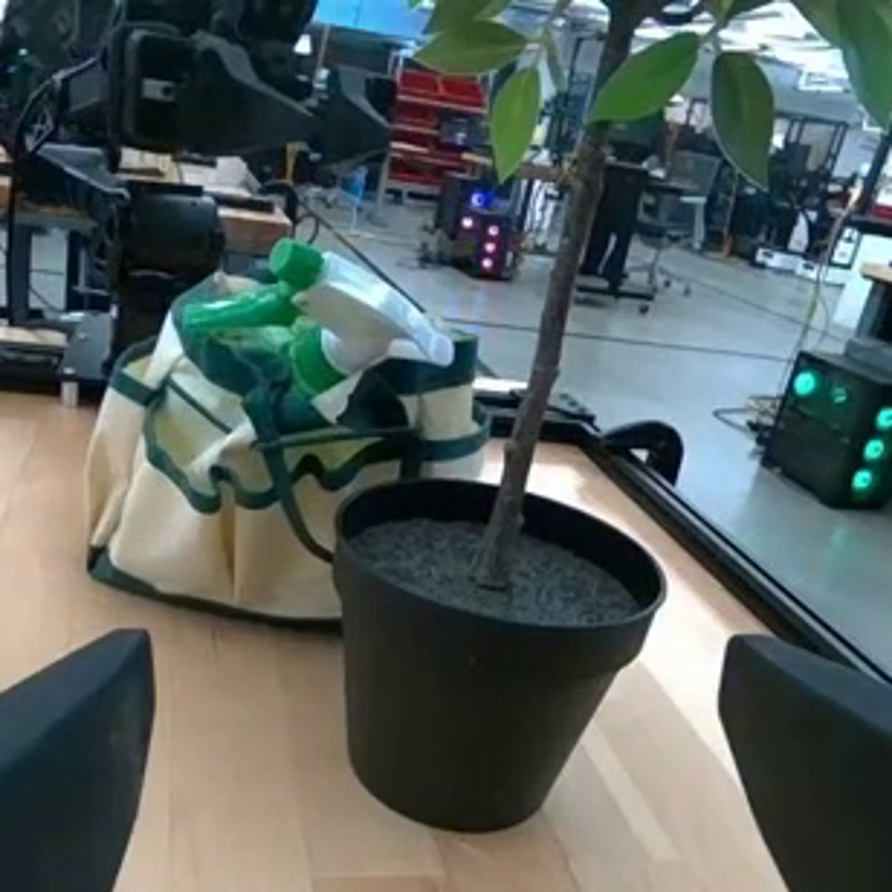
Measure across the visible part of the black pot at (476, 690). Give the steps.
Physical size ≈ 9.9 cm
Opposite edges: (346, 655), (635, 655)
Apparent size = 635 - 346 = 289 px
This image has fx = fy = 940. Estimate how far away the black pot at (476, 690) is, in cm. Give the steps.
Depth = focal length * physical size / apparent size = 940 * 9.9 / 289 = 32.2 cm
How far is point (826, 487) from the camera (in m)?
3.246
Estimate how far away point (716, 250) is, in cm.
502.8
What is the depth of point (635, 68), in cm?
22.5
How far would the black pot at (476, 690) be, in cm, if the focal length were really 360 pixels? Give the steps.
Depth = focal length * physical size / apparent size = 360 * 9.9 / 289 = 12.3 cm
